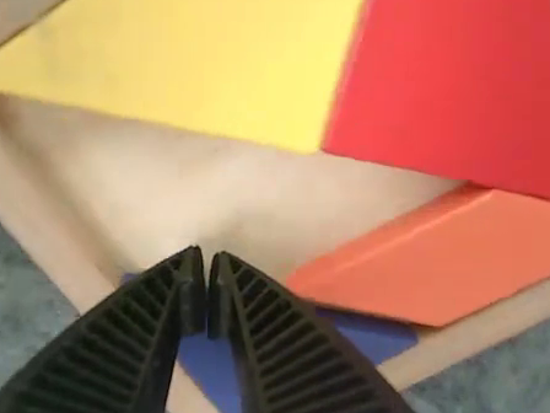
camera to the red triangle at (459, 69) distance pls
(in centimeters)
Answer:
The camera is 10.4cm from the red triangle at (459, 69).
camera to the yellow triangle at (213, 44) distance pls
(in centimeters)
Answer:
The camera is 9.9cm from the yellow triangle at (213, 44).
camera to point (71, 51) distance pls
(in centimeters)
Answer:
The camera is 9.8cm from point (71, 51).
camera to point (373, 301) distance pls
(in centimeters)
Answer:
The camera is 12.4cm from point (373, 301).
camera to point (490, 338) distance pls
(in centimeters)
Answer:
The camera is 13.0cm from point (490, 338).
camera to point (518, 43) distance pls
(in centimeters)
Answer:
The camera is 10.3cm from point (518, 43).
